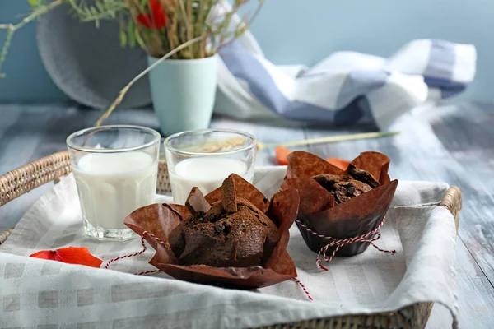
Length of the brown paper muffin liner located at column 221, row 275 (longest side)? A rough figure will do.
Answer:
0.11 meters.
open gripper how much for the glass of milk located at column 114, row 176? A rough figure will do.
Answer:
0.07 meters.
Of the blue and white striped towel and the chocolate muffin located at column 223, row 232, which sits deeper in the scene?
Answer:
The blue and white striped towel.
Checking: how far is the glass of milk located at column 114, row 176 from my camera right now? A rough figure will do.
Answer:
0.79 meters.
